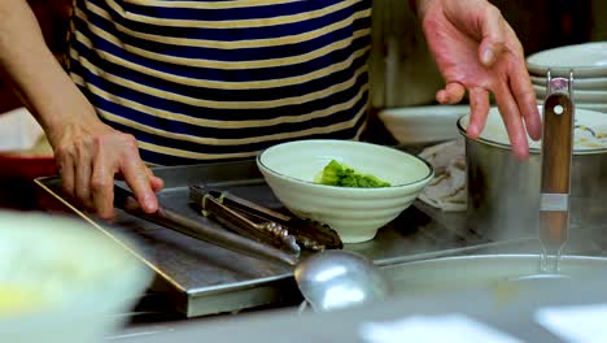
> How far into the scene is the green vegetable in foreground bowl located at x=348, y=177, counting from the camera? Measure in m.
1.86 m
> Camera-to-white ceramic bowl located at x=344, y=200 range? Measure in m.
1.78 m
> What is the depth value of the metal tray located at x=241, y=273? Measure in m.
1.70 m
> The spot at pixel x=558, y=264 or the spot at pixel x=22, y=57: which one is farther away from the camera?
The spot at pixel x=22, y=57
> Which one is deeper in the image, the metal ladle located at x=309, y=272 or the spot at pixel x=336, y=53?
The spot at pixel x=336, y=53
> How far is the spot at pixel x=345, y=217 from where the picture was taken? Measure in m.
1.79 m
> Work out how far the metal tray located at x=241, y=273 is from the white ceramic bowl located at x=344, y=200. Measure in m.
0.16 m
